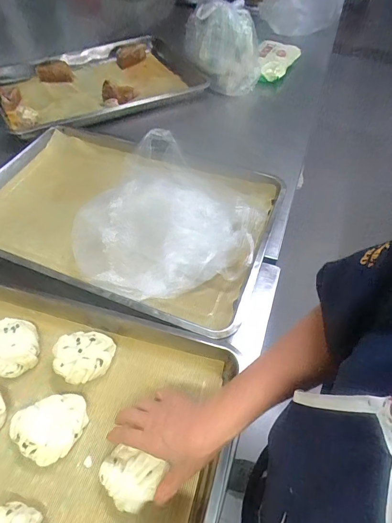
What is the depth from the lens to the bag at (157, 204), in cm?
65.4
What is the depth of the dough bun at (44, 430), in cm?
46.5
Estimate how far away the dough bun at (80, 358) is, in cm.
51.8
